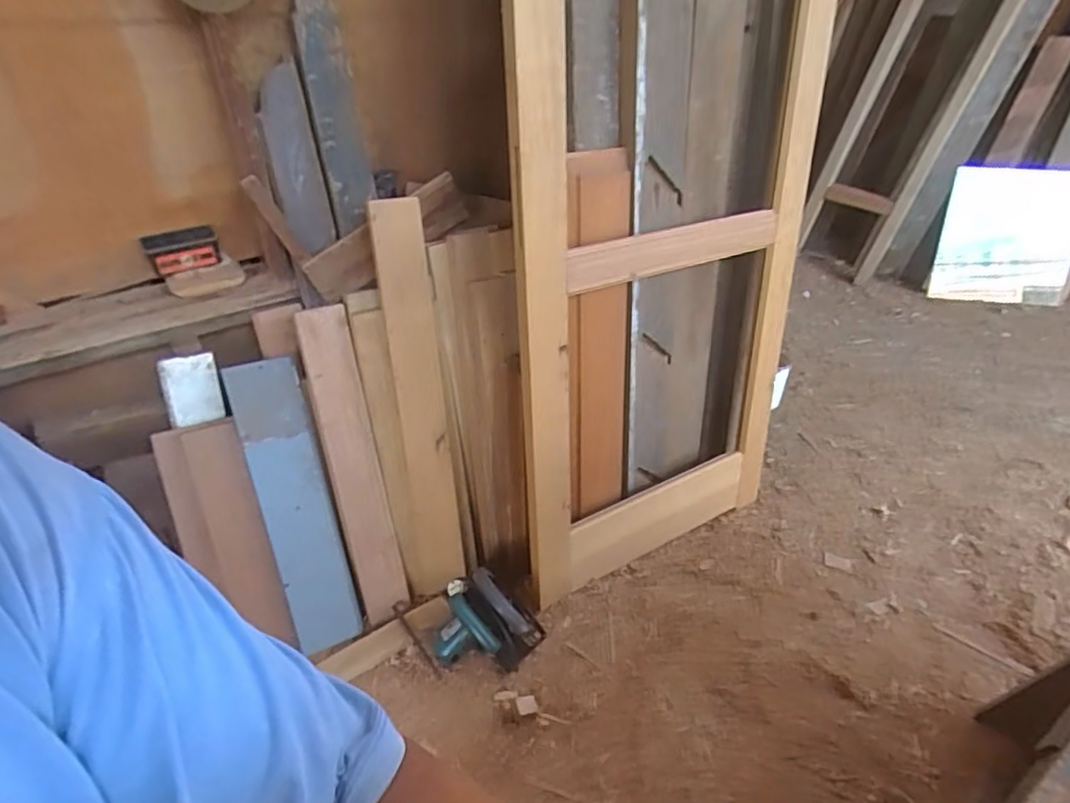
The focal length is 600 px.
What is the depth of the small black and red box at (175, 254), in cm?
118.6
